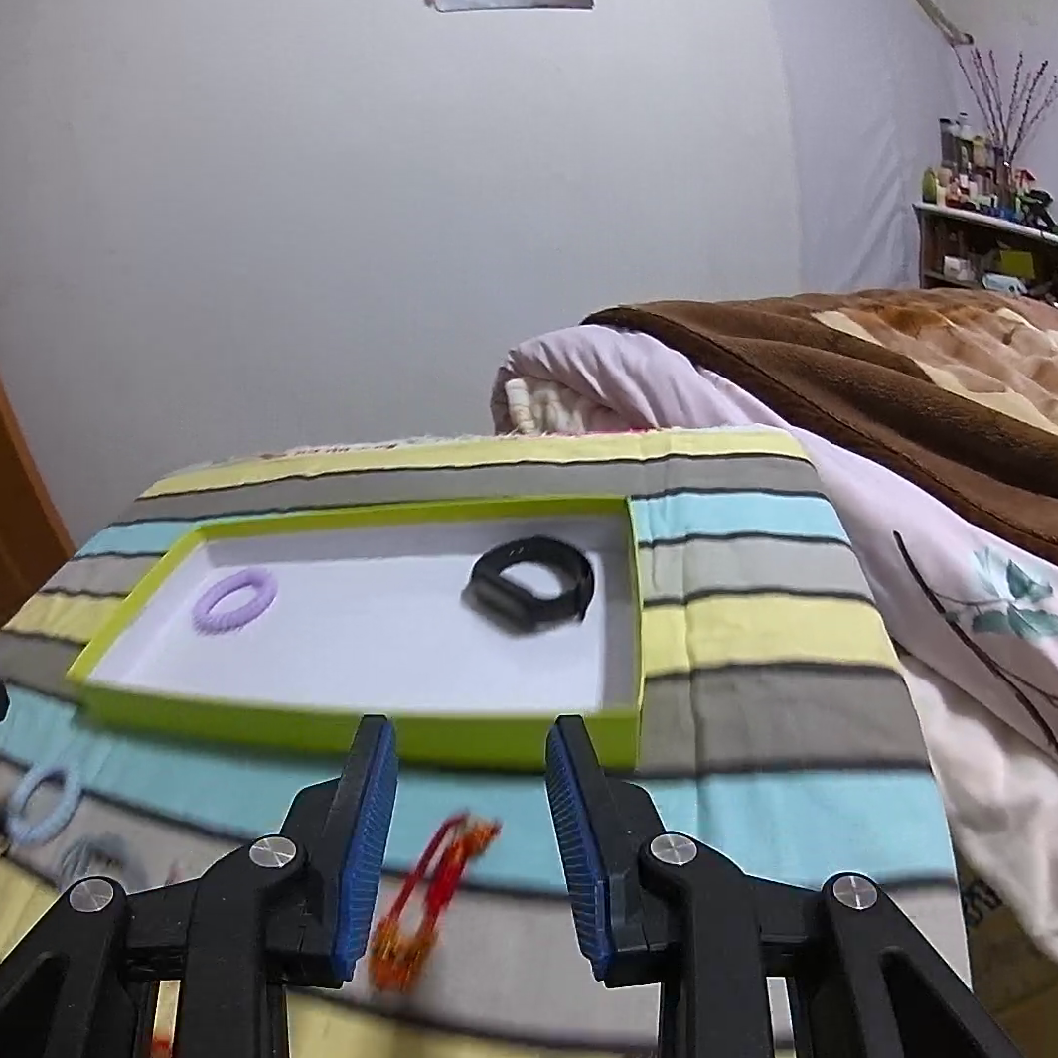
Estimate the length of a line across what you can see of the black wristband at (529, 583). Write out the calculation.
Real size ≈ 6.4 cm
Opposite edges: (469, 597), (592, 569)
Size in the image = sqrt((592 - 469)^2 + (597 - 569)^2) = 126 px
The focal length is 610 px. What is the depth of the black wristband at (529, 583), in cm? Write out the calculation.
Distance = focal length * real size / size in the image = 610 * 6.4 / 126 = 31.0 cm
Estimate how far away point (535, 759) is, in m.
0.222
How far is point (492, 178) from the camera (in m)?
1.161
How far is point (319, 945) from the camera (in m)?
0.065
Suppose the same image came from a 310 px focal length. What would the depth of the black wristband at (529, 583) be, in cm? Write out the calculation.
Distance = focal length * real size / size in the image = 310 * 6.4 / 126 = 15.7 cm
